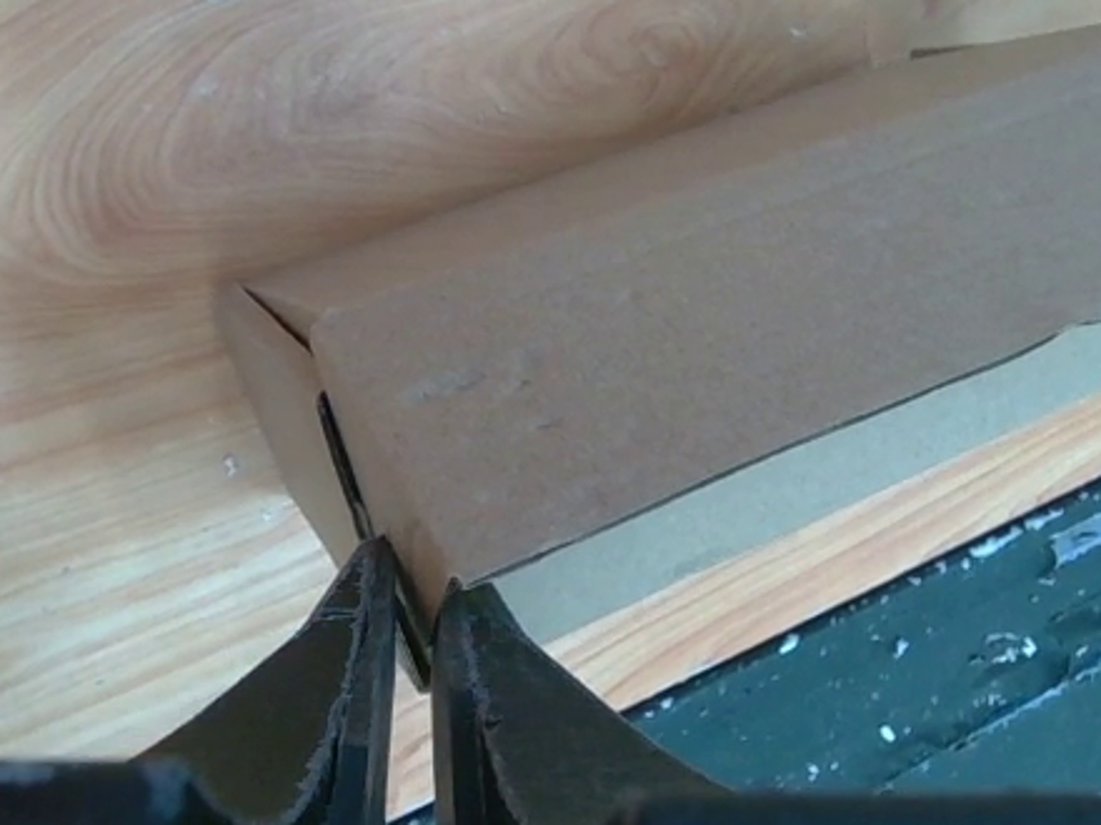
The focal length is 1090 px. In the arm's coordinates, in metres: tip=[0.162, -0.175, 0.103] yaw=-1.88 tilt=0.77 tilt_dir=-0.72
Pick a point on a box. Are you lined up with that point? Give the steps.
Box: pixel (694, 338)
Where the gripper would land, going straight down: (252, 430)
Gap right in the image ~ 0.038 m
Gap up in the image ~ 0.031 m
Image right, in the arm's axes = (cos(yaw), sin(yaw)) = (cos(-1.88), sin(-1.88)) = (-0.304, -0.953)
Image up, in the arm's axes = (-sin(yaw), cos(yaw)) = (0.953, -0.304)
Move = gap right * image right + gap up * image up = 0.038 * (-0.304, -0.953) + 0.031 * (0.953, -0.304) = (0.018, -0.046) m
Goal = tip + move = (0.162, -0.175) + (0.018, -0.046) = (0.180, -0.221) m
Length of the move = sqrt(0.018**2 + (-0.046)**2) = 0.049 m
Lined up (within 0.02 m)? 0.049 >= 0.02, so no
